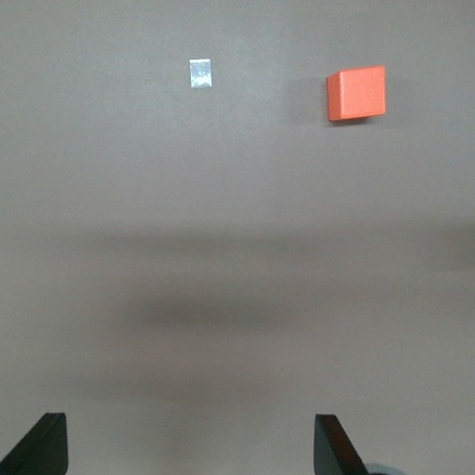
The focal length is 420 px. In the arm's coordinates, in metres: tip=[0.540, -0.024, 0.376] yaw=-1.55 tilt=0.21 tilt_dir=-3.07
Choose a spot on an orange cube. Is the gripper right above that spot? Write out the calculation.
Orange cube: at (356, 89)
Spot straight below the gripper: (206, 226)
Offset right in the picture ~ 0.165 m
Offset up in the picture ~ 0.154 m
Picture right, in the arm's axes = (cos(yaw), sin(yaw)) = (cos(-1.55), sin(-1.55)) = (0.021, -1.000)
Picture up, in the arm's axes = (-sin(yaw), cos(yaw)) = (1.000, 0.021)
Move = offset right * picture right + offset up * picture up = 0.165 * (0.021, -1.000) + 0.154 * (1.000, 0.021) = (0.157, -0.162) m
Goal = tip + move = (0.540, -0.024) + (0.157, -0.162) = (0.697, -0.186) m
Distance to move = sqrt(0.157**2 + (-0.162)**2) = 0.226 m
Lined up (within 0.02 m)? 0.226 >= 0.02, so no
